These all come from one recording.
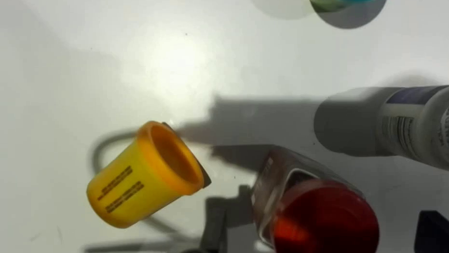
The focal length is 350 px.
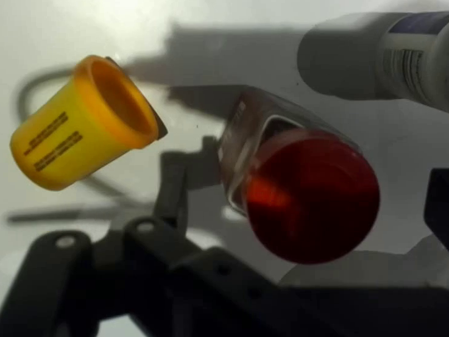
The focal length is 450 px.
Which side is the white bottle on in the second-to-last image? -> right
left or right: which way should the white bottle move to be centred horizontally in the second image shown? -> left
